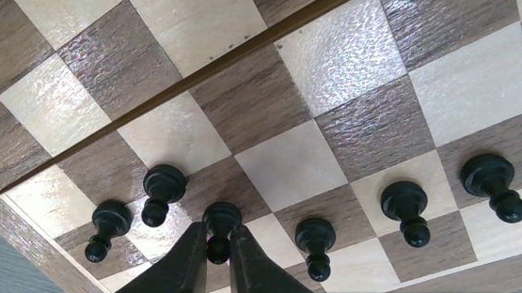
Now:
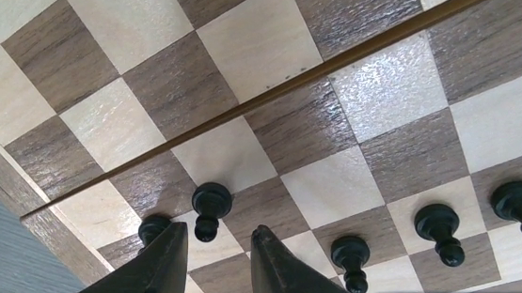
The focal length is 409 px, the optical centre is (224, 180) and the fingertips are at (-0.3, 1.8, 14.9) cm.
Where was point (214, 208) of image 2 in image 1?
[166, 192]
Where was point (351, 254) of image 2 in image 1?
[315, 238]
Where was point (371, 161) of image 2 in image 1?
[329, 136]
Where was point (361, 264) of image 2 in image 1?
[326, 248]
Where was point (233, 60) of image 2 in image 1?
[172, 30]
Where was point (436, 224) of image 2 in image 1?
[402, 203]
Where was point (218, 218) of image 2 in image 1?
[170, 202]
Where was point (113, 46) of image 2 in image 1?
[43, 19]
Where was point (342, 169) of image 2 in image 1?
[300, 146]
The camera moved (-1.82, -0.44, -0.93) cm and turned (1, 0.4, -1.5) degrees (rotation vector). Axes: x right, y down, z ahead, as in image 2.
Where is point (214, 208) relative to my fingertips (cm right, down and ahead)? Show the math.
Same point in image 1: (166, 192)
Lens distortion: small
Corrected for the turn = (166, 192) rotated by (-1, -0.4, 1.5) degrees = (163, 198)
Shift in x = 163 − 214 = -51 px
Pixels from centre = 163 − 224 = -61 px
Depth = (focal length × move right − pixels from centre × move ahead) ÷ shift = (409 × (-1.82) − (-61) × (-0.93)) ÷ (-51) = (-744.38 − 56.73) ÷ (-51) = -801.11 ÷ (-51) = 15.7 cm
Right of the camera = (x − centre x) × depth ÷ focal length = (214 − 224) × 15.7 ÷ 409 = -0.4 cm
Down from the camera = (y − centre y) × depth ÷ focal length = (208 − 180) × 15.7 ÷ 409 = 1.1 cm
Offset = (right, down, depth) − fingertips = (-0.4, 1.1, 15.7) − (-0.3, 1.8, 14.9) = (-0.1, -0.7, 0.8) cm
Between the fingers? maybe
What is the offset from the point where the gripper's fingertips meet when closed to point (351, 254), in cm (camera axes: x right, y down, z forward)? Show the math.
Same point in image 1: (315, 238)
Lens distortion: small
Corrected for the turn = (315, 238) rotated by (-1, -0.4, 1.5) degrees = (311, 248)
Shift in x = 311 − 351 = -40 px
Pixels from centre = 311 − 224 = 87 px
Depth = (focal length × move right − pixels from centre × move ahead) ÷ shift = (409 × (-1.82) − 87 × (-0.93)) ÷ (-40) = (-744.38 − (-80.91)) ÷ (-40) = -663.47 ÷ (-40) = 16.6 cm
Right of the camera = (x − centre x) × depth ÷ focal length = (351 − 224) × 16.6 ÷ 409 = 5.2 cm
Down from the camera = (y − centre y) × depth ÷ focal length = (254 − 180) × 16.6 ÷ 409 = 3.0 cm
Offset = (right, down, depth) − fingertips = (5.2, 3.0, 16.6) − (-0.3, 1.8, 14.9) = (5.5, 1.2, 1.7) cm
Between the fingers? no
